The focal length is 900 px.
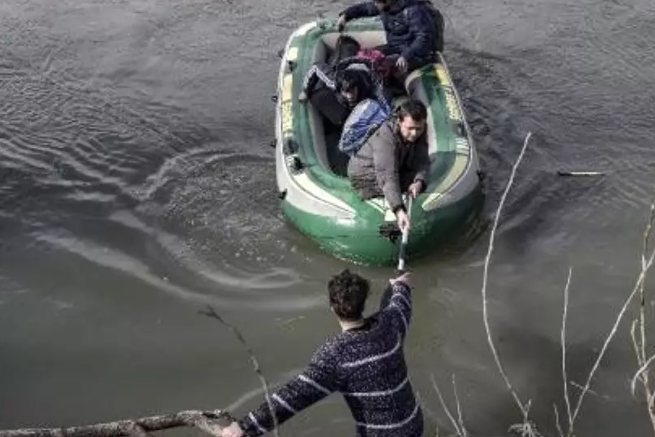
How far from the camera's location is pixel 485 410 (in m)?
6.14

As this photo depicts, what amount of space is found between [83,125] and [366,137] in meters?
3.47

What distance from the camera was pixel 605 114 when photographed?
9350 millimetres

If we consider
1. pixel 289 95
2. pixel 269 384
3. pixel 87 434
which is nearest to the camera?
pixel 87 434

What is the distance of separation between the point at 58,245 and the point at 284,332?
2.15 m

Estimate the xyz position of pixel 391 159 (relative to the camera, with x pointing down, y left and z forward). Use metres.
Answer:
(-0.43, -0.47, 6.56)

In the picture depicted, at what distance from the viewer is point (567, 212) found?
7976mm

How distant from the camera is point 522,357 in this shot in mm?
6538

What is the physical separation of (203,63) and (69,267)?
392 cm

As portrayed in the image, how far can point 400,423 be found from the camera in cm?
467

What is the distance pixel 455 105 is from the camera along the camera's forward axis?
7.97 meters

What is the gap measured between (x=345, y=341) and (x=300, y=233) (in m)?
3.24

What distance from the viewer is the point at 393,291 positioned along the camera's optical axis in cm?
487

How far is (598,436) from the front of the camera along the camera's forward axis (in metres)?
5.94

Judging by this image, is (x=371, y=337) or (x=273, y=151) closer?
(x=371, y=337)

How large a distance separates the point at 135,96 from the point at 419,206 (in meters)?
4.35

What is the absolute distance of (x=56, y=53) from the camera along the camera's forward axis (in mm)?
10722

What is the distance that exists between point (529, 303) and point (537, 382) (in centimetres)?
87

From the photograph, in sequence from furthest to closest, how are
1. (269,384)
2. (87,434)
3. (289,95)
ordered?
(289,95), (269,384), (87,434)

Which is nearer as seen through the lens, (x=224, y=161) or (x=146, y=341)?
(x=146, y=341)

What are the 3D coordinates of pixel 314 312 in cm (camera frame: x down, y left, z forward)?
(72, 10, 700)

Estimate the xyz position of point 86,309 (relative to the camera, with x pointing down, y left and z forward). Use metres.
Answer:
(0.69, 1.84, 7.05)

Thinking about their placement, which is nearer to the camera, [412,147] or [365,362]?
[365,362]
